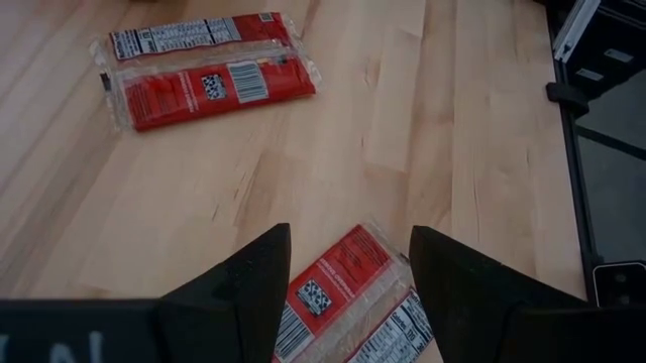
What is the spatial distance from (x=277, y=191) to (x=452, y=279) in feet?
0.697

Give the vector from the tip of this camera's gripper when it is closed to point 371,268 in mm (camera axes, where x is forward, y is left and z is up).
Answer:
(154, -28, -49)

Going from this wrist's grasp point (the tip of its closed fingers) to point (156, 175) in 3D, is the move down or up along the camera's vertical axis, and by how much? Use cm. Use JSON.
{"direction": "up", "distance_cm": 2.6}

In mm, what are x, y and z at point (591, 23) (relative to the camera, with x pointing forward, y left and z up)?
(494, -407, 246)

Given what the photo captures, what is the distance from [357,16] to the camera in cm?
38.4

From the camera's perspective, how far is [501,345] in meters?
0.062

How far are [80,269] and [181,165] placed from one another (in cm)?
10.0

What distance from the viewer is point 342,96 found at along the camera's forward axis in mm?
333

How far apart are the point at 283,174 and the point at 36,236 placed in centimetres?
17.9

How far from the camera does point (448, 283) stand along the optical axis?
8.0 centimetres

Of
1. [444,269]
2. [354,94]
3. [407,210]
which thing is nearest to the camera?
[444,269]

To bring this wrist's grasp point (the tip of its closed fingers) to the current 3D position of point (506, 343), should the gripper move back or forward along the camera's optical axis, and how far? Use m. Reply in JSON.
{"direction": "back", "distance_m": 0.049}

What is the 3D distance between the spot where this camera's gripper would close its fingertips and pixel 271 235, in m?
0.030

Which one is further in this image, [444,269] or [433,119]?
[433,119]

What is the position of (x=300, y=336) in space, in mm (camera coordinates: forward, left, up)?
(230, 17, -107)

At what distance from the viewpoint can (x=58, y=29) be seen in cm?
28.4

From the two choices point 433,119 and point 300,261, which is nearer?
point 300,261

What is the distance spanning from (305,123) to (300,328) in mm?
178

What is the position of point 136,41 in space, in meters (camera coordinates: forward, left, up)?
(0.284, 0.165, 0.125)

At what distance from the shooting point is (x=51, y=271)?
0.217 metres

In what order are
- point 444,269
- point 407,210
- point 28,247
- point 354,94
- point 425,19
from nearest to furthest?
point 444,269 → point 28,247 → point 407,210 → point 354,94 → point 425,19

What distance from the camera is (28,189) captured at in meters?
0.232

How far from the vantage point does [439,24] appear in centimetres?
41.6

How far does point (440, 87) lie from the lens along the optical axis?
37.3cm

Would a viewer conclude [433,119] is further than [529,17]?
No

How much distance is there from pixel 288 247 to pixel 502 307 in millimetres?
58

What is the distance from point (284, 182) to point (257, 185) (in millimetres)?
23
